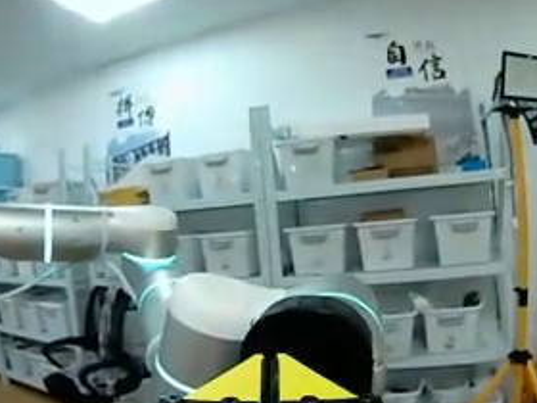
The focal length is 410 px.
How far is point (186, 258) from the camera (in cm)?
211.6
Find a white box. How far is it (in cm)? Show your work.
Position in the image: (317, 244)
Endpoints: (290, 252), (343, 248)
Apparent size = sqrt((343 - 290)**2 + (252 - 248)**2) = 53 px
Physical size ~ 25.1 cm
Depth = focal length * physical size / apparent size = 410 * 25.1 / 53 = 194.2 cm
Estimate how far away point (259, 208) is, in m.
1.971
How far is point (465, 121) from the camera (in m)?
2.109
